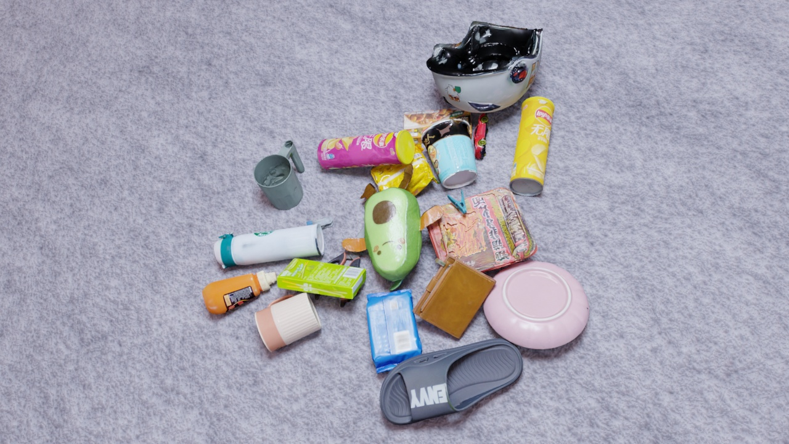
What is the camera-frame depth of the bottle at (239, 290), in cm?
115.3
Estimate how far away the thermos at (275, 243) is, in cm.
118.4
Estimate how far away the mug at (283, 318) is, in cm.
110.4
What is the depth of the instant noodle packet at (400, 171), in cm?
122.0
